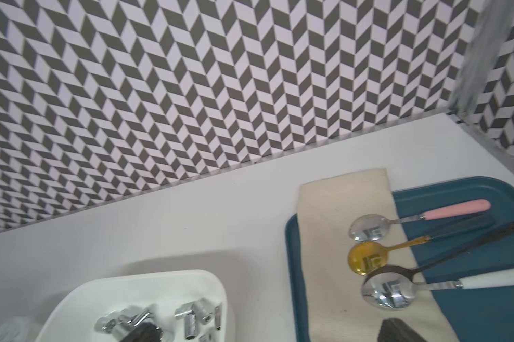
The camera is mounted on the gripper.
Operator: Is the beige cloth at pixel (335, 267) positioned less than 20 inches from the arm's fingertips? Return a boolean.
Robot: true
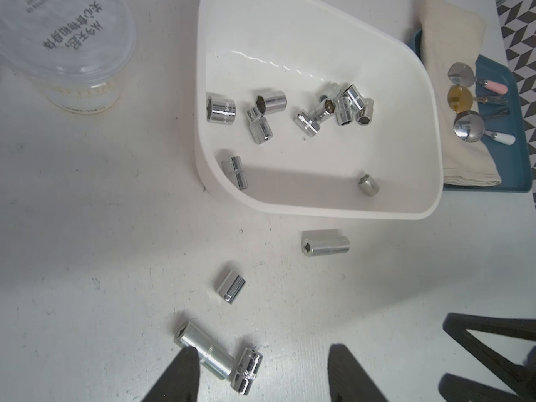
Operator: Is the box at pixel (299, 57) positioned less than 20 inches from the arm's fingertips? Return a boolean.
Robot: true
